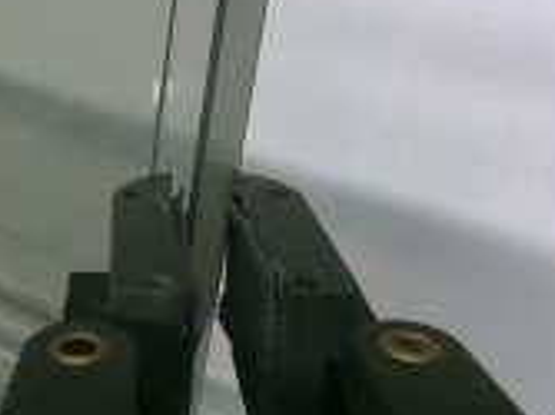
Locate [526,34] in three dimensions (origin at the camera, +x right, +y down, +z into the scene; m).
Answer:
(0.053, -0.038, 0.170)

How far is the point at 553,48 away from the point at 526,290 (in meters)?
0.06

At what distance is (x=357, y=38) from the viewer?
0.18 meters

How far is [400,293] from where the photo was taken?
15.3 centimetres

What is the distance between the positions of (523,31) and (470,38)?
0.035 feet

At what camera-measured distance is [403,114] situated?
0.17 meters

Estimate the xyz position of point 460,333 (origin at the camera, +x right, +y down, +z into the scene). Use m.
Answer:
(0.034, 0.024, 0.148)

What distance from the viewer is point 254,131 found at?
0.570ft

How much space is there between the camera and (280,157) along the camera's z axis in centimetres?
17.0

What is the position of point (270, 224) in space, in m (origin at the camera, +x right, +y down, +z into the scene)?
(-0.001, 0.002, 0.091)

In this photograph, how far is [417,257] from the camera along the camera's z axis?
15.5cm

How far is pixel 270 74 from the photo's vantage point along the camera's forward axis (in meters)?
0.18

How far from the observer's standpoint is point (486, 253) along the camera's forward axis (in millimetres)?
153

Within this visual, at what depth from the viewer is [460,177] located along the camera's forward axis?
0.16 metres
